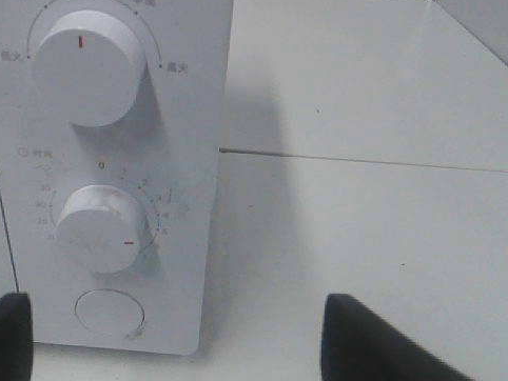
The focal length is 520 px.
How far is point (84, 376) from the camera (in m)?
0.29
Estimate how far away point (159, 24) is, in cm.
18.3
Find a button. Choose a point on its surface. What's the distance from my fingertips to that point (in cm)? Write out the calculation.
Where the fingertips would meet: at (180, 328), depth ≈ 12.0 cm
Button: at (108, 312), depth ≈ 26.9 cm
Forward = object depth − fingertip depth = 26.9 − 12.0 = 14.9 cm
Right of the fingertips ≈ -3.7 cm
Down from the fingertips ≈ 3.0 cm
Straight-line distance = √(forward² + right² + down²) = √(14.9² + (-3.7)² + 3.0²) = 15.6 cm
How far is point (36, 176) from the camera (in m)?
0.22
